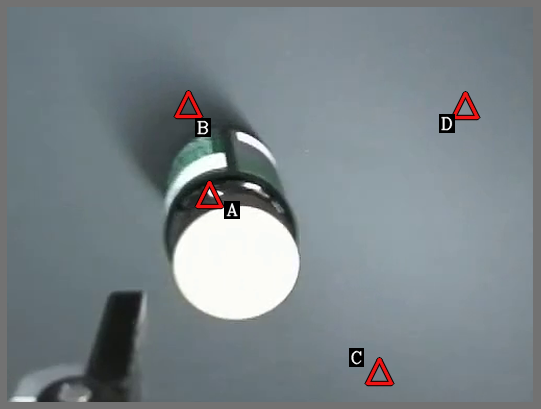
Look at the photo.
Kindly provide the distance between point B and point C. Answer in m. Somewhere around 0.215 metres.
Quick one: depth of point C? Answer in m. 0.502 metres from the camera.
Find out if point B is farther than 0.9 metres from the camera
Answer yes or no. No.
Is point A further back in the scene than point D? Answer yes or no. No.
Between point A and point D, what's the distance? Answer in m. Around 0.179 metres, point to point.
